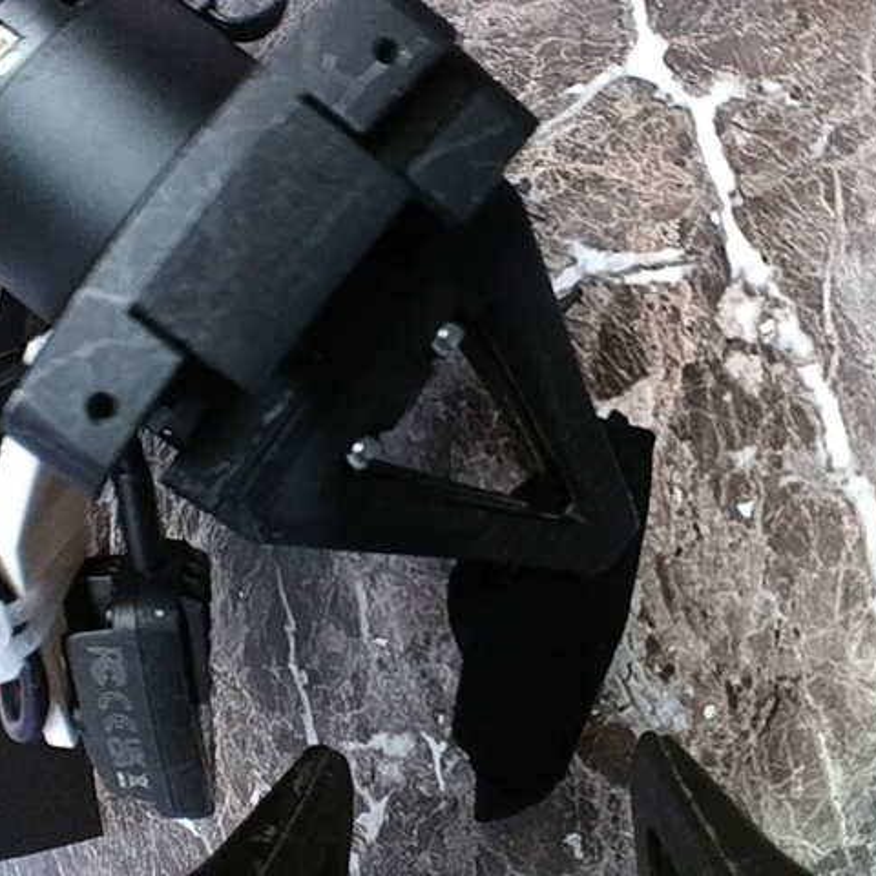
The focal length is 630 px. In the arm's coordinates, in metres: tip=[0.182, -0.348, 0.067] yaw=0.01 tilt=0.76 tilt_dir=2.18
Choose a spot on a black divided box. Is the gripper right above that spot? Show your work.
Black divided box: pixel (15, 798)
Where the gripper would land: (600, 699)
Gap right in the image: about -0.266 m
Gap up in the image: about -0.091 m
Image right, in the arm's axes = (cos(yaw), sin(yaw)) = (cos(0.01), sin(0.01)) = (1.000, 0.010)
Image up, in the arm's axes = (-sin(yaw), cos(yaw)) = (-0.010, 1.000)
Move = gap right * image right + gap up * image up = -0.266 * (1.000, 0.010) + (-0.091) * (-0.010, 1.000) = (-0.265, -0.094) m
Target = tip + move = (0.182, -0.348) + (-0.265, -0.094) = (-0.083, -0.442) m
Distance to move = sqrt((-0.265)^2 + (-0.094)^2) = 0.281 m
Lined up (within 0.02 m)? 0.281 >= 0.02, so no
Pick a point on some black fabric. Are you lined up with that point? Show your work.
Black fabric: pixel (535, 630)
Where the gripper would land: (600, 699)
Gap right in the image: about -0.014 m
Gap up in the image: about 0.018 m
Image right, in the arm's axes = (cos(yaw), sin(yaw)) = (cos(0.01), sin(0.01)) = (1.000, 0.010)
Image up, in the arm's axes = (-sin(yaw), cos(yaw)) = (-0.010, 1.000)
Move = gap right * image right + gap up * image up = -0.014 * (1.000, 0.010) + 0.018 * (-0.010, 1.000) = (-0.014, 0.018) m
Target = tip + move = (0.182, -0.348) + (-0.014, 0.018) = (0.168, -0.330) m
Distance to move = sqrt((-0.014)^2 + 0.018^2) = 0.023 m
Lined up (within 0.02 m)? 0.023 >= 0.02, so no
